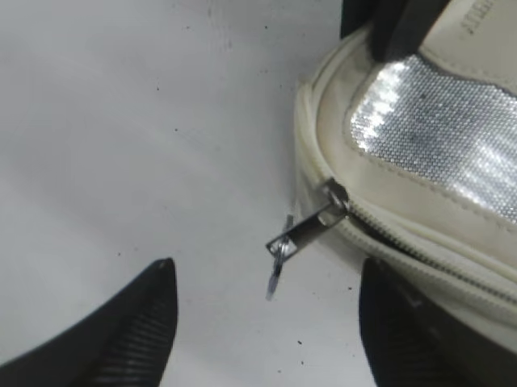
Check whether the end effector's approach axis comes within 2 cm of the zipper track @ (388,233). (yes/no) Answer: No
